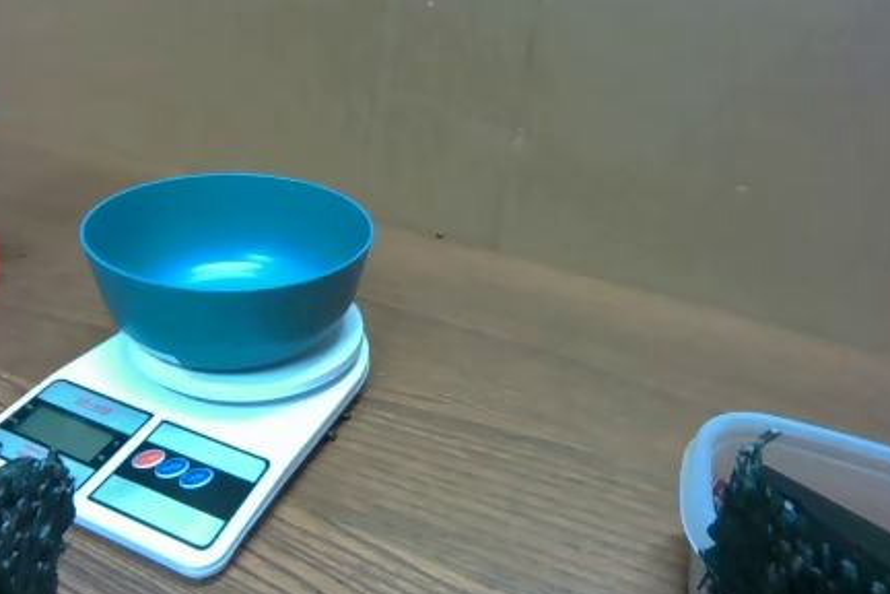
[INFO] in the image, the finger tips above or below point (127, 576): above
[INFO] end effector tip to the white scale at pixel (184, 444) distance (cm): 27.6
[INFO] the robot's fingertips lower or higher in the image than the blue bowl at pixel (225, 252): lower
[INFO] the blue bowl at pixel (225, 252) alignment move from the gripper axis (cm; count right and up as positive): -12.2, -12.2
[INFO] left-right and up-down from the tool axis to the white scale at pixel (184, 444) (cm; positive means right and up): -11.1, -16.1
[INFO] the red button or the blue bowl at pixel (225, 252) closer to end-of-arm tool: red button
